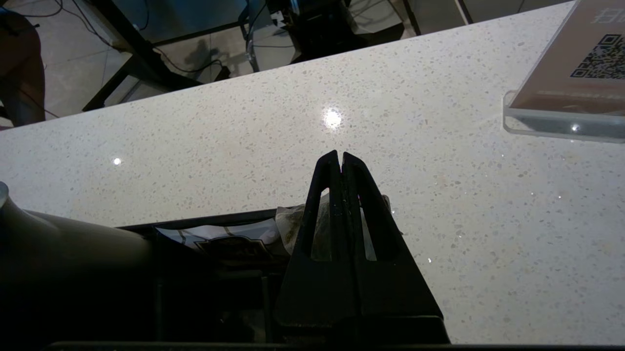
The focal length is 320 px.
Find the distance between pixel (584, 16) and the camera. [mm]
About 206mm.
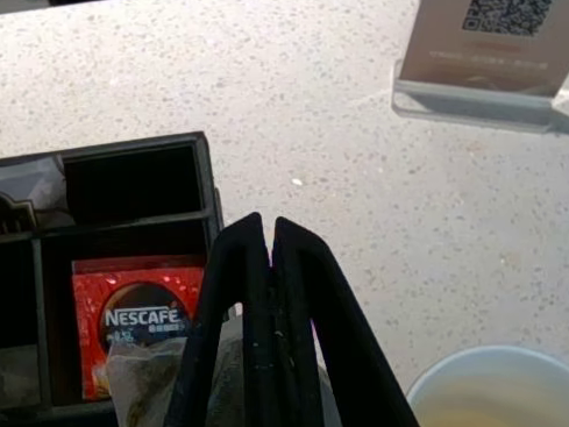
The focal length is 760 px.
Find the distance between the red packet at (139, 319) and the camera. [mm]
About 353mm.
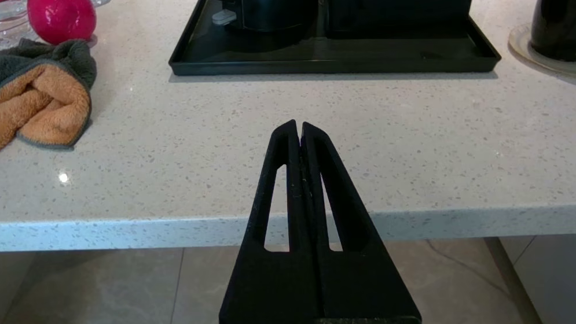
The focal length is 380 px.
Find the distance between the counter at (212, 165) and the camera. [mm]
About 328mm.
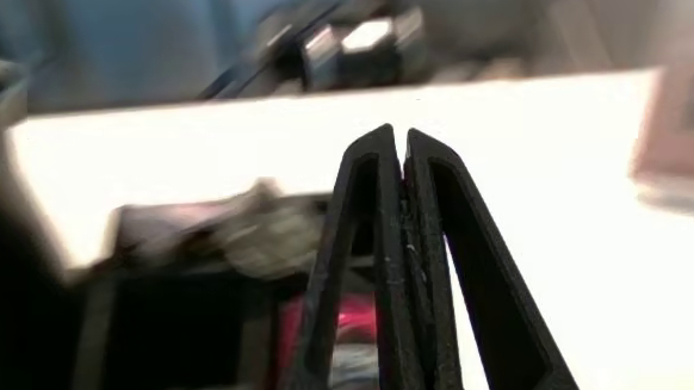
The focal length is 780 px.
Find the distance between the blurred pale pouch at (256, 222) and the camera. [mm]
About 369mm.
